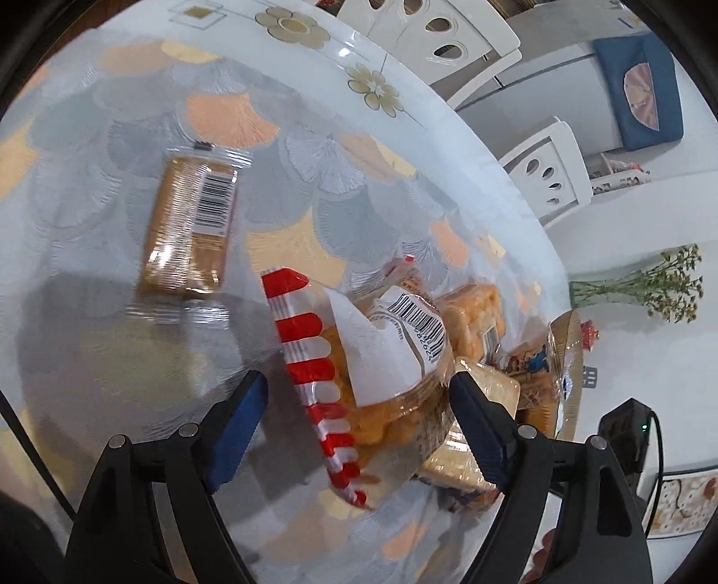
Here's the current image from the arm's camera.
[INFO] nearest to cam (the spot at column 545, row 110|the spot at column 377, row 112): the spot at column 377, row 112
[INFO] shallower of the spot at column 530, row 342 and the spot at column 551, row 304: the spot at column 530, row 342
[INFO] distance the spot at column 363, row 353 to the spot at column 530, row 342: 23 centimeters
